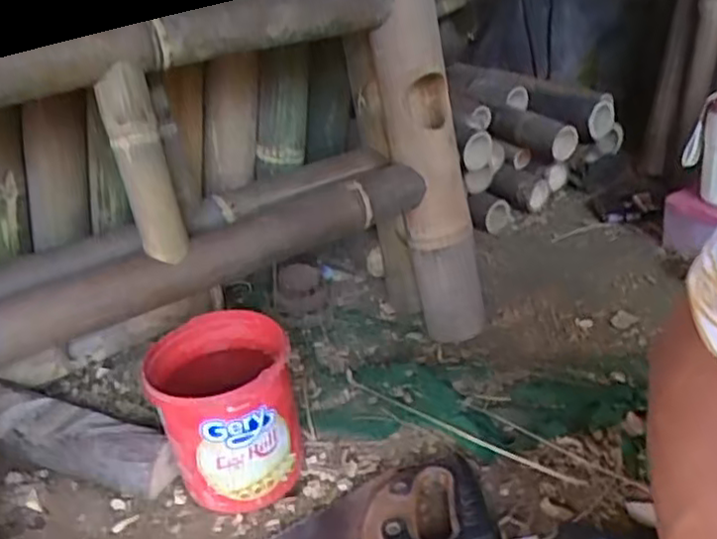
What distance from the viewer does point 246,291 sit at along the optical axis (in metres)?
1.046

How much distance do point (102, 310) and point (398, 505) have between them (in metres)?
0.337

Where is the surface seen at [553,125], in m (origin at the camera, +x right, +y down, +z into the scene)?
(0.395, -0.292, 1.427)

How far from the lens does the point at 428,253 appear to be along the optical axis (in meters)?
0.879

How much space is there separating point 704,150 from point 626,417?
482mm

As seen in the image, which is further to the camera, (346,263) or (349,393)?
(346,263)

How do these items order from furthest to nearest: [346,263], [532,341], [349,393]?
[346,263] → [532,341] → [349,393]

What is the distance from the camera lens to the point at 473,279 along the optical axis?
0.958 metres

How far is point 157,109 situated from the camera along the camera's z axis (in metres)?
0.688

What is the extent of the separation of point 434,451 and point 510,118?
0.722m

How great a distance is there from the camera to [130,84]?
2.035ft

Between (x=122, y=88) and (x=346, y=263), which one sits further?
(x=346, y=263)

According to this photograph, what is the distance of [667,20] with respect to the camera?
4.300 feet

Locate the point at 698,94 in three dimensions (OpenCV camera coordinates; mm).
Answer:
(586, -301, 1210)

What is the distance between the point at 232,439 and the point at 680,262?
0.756 metres

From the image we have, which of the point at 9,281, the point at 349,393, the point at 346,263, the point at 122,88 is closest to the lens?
the point at 122,88

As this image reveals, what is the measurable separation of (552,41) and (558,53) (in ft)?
0.101

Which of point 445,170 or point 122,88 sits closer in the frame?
point 122,88

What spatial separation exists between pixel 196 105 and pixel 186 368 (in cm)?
30.2

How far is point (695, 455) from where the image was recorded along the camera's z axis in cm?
34.2

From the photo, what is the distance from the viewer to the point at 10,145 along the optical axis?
78.9 centimetres

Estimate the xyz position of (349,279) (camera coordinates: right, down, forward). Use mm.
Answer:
(-15, 16, 1096)

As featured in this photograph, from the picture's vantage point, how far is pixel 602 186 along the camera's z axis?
51.91 inches
